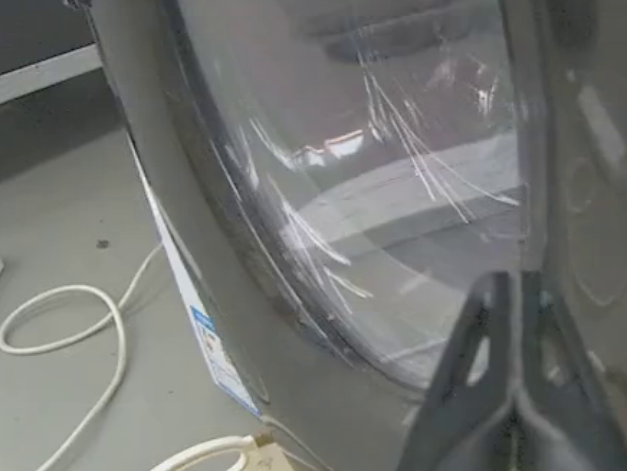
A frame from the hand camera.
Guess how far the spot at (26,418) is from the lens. ~32.4 inches
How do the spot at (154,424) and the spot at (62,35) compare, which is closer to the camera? the spot at (154,424)
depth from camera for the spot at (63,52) ~47.4 inches
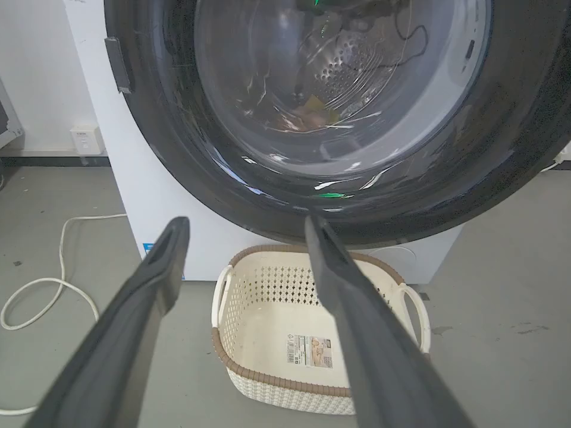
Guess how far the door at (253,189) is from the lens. ~17.0 inches
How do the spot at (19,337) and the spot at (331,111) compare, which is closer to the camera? the spot at (331,111)
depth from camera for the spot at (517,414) ~19.9 inches
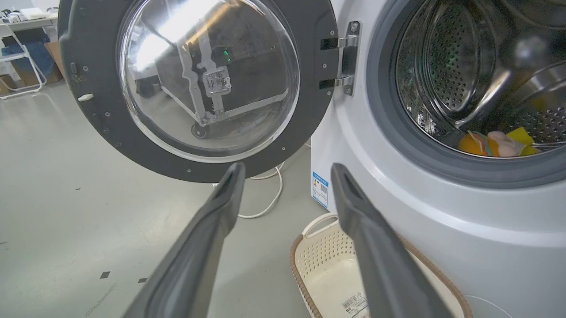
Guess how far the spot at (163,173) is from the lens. ~17.6 inches
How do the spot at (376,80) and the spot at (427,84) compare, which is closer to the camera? the spot at (376,80)
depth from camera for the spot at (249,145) ~14.7 inches
